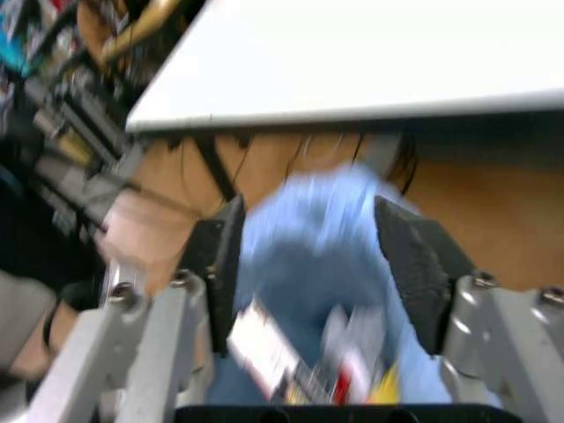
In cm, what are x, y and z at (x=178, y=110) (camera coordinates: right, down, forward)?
(-17.7, -13.4, 50.4)

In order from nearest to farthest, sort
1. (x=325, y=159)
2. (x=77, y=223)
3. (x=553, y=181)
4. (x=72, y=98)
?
1. (x=553, y=181)
2. (x=77, y=223)
3. (x=325, y=159)
4. (x=72, y=98)

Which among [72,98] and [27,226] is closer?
[27,226]

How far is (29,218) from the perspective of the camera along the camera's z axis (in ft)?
2.86

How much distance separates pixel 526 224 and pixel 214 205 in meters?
1.46

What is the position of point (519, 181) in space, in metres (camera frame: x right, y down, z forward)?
(0.783, -0.072, 0.911)

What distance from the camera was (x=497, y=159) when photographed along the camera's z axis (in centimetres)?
97.7

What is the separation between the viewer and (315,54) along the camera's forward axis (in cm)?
32.9

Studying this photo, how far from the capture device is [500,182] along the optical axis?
0.94 m

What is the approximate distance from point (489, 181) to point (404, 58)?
0.94 metres

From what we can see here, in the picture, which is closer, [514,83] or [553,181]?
[514,83]

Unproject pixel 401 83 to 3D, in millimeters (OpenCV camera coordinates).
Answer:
(101, -79, 232)

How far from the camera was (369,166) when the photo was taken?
1196 millimetres

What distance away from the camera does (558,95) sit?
0.573 feet

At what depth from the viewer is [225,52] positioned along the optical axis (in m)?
0.51

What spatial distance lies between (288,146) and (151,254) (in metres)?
1.06

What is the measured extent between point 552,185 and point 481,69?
952mm

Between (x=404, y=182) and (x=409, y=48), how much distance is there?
0.97m

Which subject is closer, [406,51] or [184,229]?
[406,51]

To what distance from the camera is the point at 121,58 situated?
6.519 feet

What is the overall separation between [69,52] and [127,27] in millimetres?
1245

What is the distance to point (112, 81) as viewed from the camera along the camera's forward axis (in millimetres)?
2175

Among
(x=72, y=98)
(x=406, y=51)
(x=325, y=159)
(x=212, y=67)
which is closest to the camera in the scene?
(x=406, y=51)
